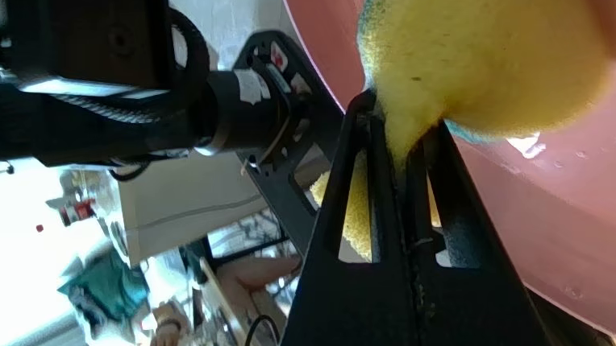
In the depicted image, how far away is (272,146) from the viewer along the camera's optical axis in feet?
1.795

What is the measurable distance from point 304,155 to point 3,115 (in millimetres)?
264

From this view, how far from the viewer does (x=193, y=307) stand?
1975 mm

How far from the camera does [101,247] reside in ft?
13.950

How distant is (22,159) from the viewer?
0.387 metres

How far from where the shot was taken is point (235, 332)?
71.83 inches

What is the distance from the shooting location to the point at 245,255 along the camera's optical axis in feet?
7.562

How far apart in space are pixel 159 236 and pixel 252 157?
1243mm

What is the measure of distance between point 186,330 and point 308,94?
1640 mm

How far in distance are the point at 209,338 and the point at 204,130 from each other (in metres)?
1.627

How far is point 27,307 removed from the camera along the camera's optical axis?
4.200 metres

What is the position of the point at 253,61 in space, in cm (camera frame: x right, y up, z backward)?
(-5.7, 11.8, -54.8)

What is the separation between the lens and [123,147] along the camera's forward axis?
42.8 centimetres

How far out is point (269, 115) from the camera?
524 millimetres

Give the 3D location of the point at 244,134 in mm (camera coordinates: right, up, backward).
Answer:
(-62, 38, -515)

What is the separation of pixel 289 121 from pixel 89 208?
4.464 ft

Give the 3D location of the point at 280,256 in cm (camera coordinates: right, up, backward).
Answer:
(-12.3, -37.1, -239.7)
